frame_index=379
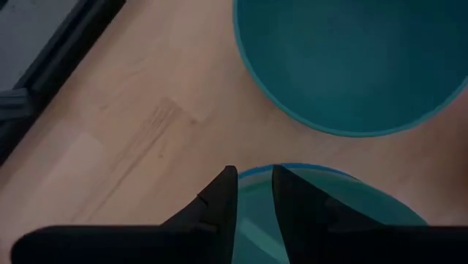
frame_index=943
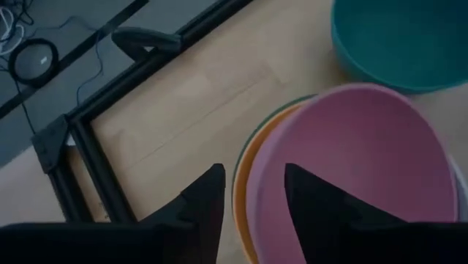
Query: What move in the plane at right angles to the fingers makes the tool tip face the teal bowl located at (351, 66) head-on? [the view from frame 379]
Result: Right by 8.5 centimetres and up by 4.1 centimetres.
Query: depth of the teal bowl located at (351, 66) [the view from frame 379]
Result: 19.4 centimetres.
